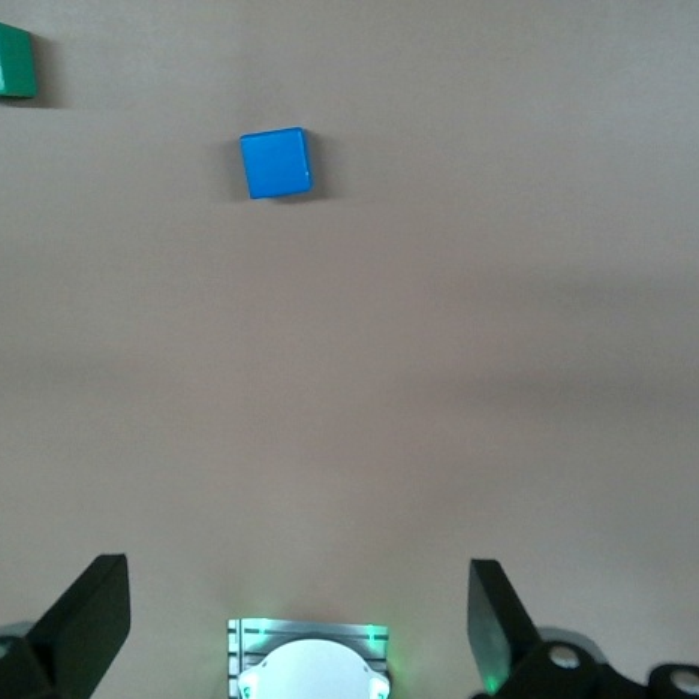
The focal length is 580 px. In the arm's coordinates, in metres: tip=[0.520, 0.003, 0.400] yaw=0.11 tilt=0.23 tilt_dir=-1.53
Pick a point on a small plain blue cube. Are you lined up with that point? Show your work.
Small plain blue cube: at (276, 162)
Spot straight below the gripper: (333, 279)
Offset right in the picture ≈ -0.044 m
Offset up in the picture ≈ 0.105 m
Picture right, in the arm's axes = (cos(yaw), sin(yaw)) = (cos(0.11), sin(0.11)) = (0.994, 0.110)
Picture up, in the arm's axes = (-sin(yaw), cos(yaw)) = (-0.110, 0.994)
Move = offset right · picture right + offset up · picture up = -0.044 · (0.994, 0.110) + 0.105 · (-0.110, 0.994) = (-0.055, 0.100) m
Target = tip + move = (0.520, 0.003) + (-0.055, 0.100) = (0.465, 0.103) m
Length of the move = √((-0.055)² + 0.100²) = 0.114 m
Lined up (within 0.02 m)? 0.114 ≥ 0.02, so no
